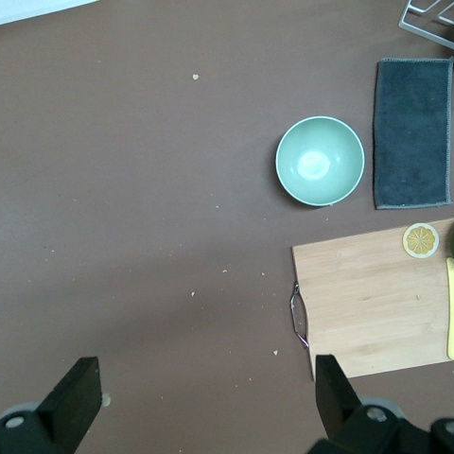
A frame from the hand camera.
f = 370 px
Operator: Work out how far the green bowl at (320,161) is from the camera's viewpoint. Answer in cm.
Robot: 59 cm
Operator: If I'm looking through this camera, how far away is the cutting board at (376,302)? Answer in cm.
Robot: 60 cm
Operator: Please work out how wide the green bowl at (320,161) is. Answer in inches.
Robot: 5 in
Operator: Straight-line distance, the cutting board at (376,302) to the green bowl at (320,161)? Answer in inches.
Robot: 10 in
